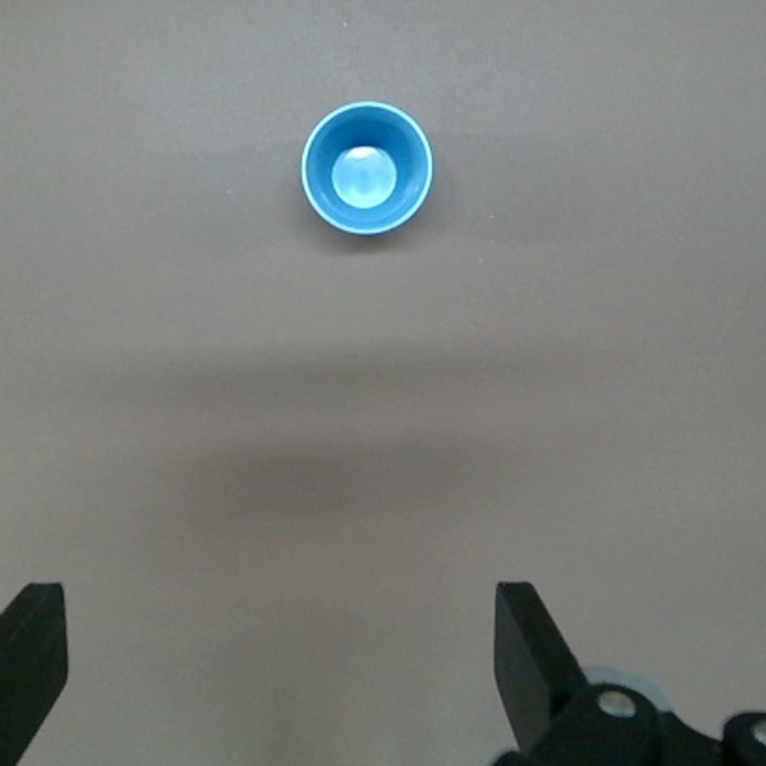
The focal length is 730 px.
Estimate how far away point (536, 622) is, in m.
0.129
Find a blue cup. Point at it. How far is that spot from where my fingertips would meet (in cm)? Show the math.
Where the fingertips would meet: pixel (283, 598), depth ≈ 16.4 cm
Blue cup: pixel (368, 175), depth ≈ 53.5 cm
Forward = object depth − fingertip depth = 53.5 − 16.4 = 37.1 cm
Right of the fingertips ≈ 4.0 cm
Down from the fingertips ≈ -17.1 cm
Distance = √(forward² + right² + down²) = √(37.1² + 4.0² + (-17.1)²) = 41.0 cm
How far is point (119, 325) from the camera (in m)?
0.570
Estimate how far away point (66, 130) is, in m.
0.545
